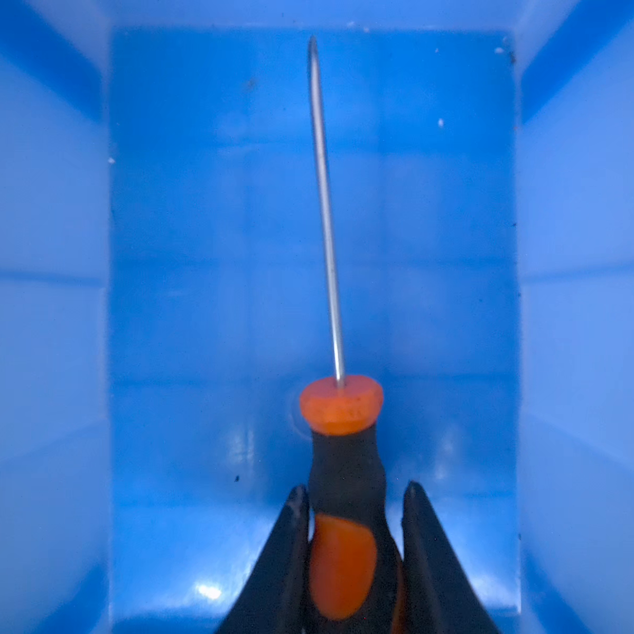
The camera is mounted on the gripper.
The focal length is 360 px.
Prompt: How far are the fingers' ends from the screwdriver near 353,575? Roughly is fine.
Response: 0.03 m

